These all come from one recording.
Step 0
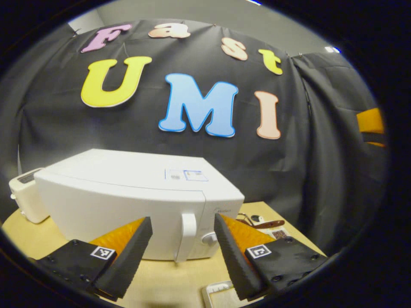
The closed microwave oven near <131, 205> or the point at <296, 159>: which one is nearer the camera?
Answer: closed microwave oven near <131, 205>
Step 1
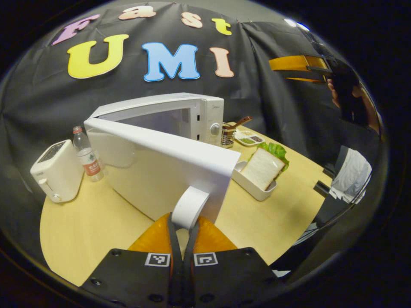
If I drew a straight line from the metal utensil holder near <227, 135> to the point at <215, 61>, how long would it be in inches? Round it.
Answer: 26
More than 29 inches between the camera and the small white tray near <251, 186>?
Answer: nope
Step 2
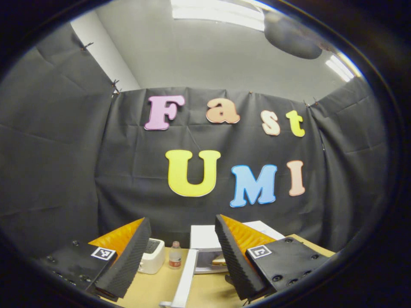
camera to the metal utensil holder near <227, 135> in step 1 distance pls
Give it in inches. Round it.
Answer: 25
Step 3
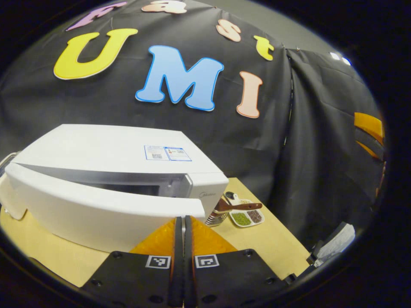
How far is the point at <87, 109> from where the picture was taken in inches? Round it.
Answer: 13
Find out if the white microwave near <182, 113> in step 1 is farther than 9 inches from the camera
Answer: yep
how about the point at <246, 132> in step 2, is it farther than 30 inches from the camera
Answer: yep
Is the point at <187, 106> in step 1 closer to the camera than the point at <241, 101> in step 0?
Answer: yep
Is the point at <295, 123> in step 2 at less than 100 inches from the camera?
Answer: yep
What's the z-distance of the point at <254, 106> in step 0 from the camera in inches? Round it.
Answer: 26
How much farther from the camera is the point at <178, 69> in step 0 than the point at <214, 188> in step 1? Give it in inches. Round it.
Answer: 16
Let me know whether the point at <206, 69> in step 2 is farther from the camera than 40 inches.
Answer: yep
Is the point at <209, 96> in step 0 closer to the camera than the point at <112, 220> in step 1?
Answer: nope
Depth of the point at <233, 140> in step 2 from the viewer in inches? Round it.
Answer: 38
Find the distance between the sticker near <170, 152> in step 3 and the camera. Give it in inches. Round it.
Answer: 11
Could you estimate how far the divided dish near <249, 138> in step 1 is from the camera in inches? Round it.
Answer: 30
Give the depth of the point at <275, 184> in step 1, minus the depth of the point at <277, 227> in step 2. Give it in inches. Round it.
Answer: -16
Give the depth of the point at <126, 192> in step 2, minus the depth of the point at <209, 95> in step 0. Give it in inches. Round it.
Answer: 5
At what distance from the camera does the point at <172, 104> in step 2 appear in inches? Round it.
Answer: 40
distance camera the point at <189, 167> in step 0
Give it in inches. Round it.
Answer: 14
